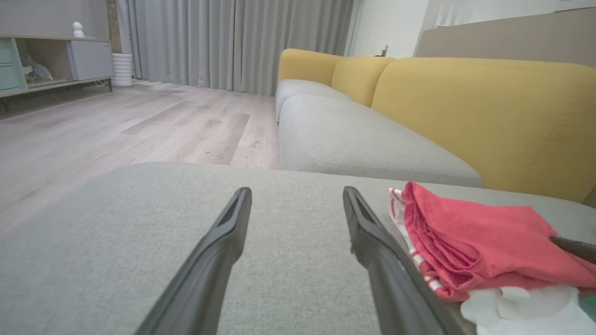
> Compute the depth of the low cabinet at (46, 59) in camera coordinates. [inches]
69.1 inches.
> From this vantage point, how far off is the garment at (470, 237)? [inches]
Close to 8.6 inches.
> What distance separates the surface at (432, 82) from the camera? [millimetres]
1010 millimetres.
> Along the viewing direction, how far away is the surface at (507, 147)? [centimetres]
Estimated at 64.8 centimetres.
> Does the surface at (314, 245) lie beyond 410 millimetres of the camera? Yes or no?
no
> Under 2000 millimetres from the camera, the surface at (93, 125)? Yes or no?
yes
